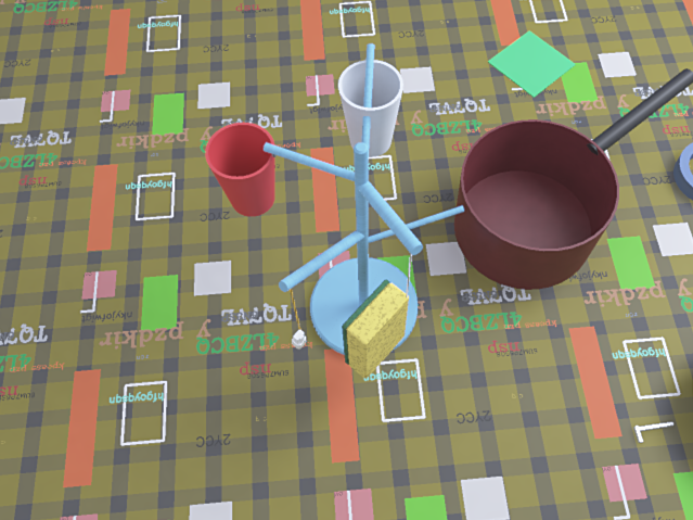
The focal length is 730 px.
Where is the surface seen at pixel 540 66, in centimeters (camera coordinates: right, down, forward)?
(31.0, -30.8, 115.4)

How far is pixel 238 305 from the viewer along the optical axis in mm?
977

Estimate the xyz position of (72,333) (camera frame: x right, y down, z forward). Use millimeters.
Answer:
(-362, 97, 965)

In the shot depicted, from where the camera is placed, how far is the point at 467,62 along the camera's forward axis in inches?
45.88

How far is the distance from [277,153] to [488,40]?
2.024 ft

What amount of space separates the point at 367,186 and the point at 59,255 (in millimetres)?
537

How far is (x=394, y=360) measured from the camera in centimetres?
93.4

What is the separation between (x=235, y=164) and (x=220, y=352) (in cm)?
27.9

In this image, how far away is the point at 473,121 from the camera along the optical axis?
1110 millimetres

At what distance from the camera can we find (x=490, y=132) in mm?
959

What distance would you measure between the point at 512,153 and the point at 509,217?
91 millimetres

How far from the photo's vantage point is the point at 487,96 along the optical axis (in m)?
1.132

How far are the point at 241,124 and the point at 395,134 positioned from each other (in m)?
0.406

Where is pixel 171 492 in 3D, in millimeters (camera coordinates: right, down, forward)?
(-207, 276, 866)

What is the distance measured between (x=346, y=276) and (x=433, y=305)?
0.123 metres

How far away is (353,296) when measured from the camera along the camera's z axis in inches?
37.90

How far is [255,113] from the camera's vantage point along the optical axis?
3.703 ft

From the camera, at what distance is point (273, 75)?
3.818 ft
